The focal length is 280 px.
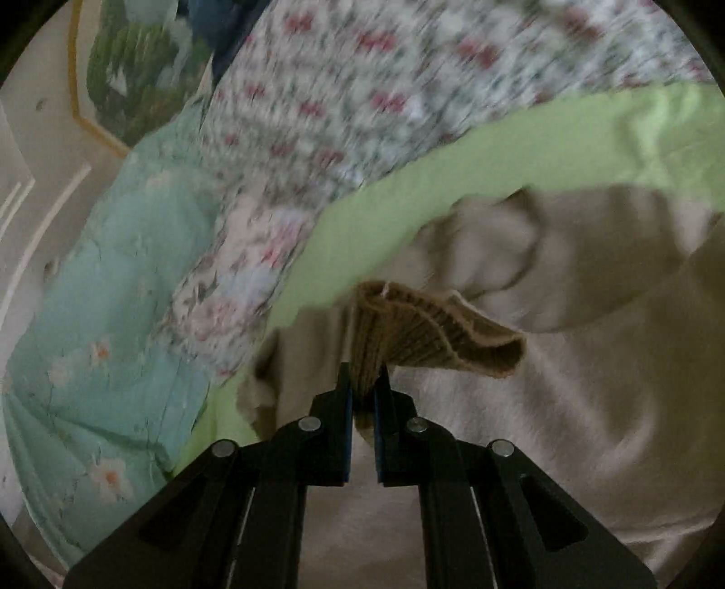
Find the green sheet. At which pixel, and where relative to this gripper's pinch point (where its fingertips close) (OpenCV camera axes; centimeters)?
[498, 150], offset (15.6, -20.6, 12.9)

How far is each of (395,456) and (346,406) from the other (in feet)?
0.094

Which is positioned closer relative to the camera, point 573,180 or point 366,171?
point 573,180

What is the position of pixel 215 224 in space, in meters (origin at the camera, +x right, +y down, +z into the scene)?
(-0.331, -0.170, 0.559)

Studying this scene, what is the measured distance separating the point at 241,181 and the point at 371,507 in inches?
25.43

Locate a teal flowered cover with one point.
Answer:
(112, 316)

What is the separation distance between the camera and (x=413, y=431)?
7.7 cm

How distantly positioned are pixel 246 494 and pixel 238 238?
0.537 meters

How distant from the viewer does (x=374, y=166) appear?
437 mm

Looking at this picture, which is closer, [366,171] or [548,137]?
[548,137]

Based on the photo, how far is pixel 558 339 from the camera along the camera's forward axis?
15.4 centimetres

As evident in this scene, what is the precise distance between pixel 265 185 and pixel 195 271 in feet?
0.800

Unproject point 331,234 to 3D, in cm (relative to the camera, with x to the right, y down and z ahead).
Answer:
(-4.8, -10.5, 44.8)

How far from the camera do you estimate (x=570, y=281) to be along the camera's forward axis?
0.535ft

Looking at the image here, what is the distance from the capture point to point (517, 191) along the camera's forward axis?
0.210 metres

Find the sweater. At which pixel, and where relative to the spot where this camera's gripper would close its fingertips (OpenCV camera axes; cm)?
[566,408], offset (12.6, 3.2, -0.1)

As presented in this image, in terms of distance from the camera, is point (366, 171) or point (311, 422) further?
point (366, 171)

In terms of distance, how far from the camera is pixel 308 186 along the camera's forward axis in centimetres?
52.8

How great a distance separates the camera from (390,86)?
0.962 feet

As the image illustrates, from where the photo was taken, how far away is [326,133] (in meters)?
0.379
